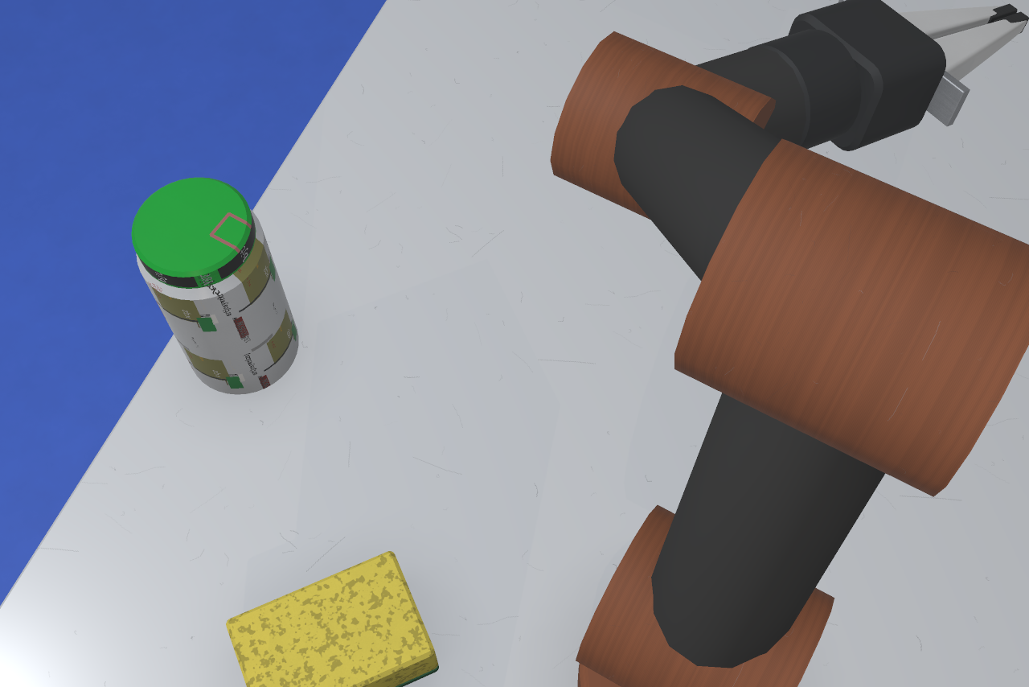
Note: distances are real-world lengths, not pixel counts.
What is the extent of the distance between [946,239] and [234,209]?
1.262 ft

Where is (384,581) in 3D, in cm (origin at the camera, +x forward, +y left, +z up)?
(62.6, 6.7, -12.2)

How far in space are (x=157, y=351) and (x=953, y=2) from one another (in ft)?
4.15

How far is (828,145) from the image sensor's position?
2.624ft

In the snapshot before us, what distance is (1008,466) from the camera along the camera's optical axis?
69.2 cm

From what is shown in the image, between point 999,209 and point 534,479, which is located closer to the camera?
point 534,479

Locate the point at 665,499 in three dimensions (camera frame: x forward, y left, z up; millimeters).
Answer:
(685, -85, -88)

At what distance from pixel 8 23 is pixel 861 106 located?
1.82 metres

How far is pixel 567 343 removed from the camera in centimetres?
73.2

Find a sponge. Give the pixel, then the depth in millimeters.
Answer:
(337,633), 614 millimeters

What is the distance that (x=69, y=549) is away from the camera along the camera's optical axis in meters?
0.68

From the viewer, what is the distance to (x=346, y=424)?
0.71 m

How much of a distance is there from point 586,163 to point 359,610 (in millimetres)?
252

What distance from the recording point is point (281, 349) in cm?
69.8

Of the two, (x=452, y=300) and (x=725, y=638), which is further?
(x=452, y=300)

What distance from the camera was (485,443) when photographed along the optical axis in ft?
2.30

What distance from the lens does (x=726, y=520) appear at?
1.393ft

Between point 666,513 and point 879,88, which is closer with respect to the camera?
point 666,513
